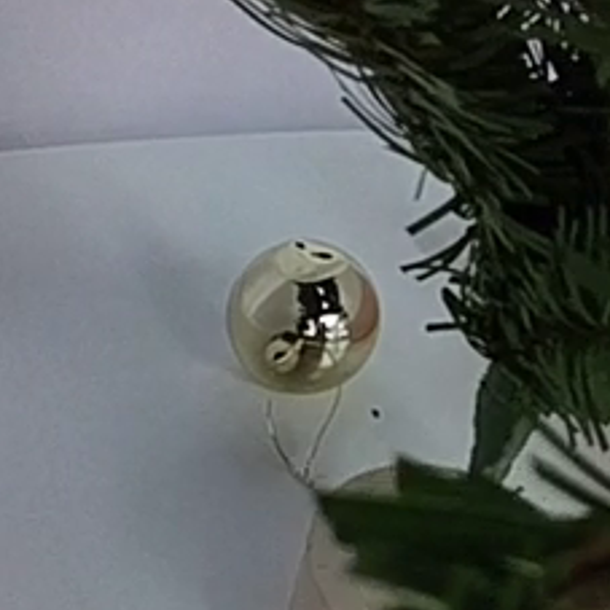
* **the gold ball real width:** 57 millimetres
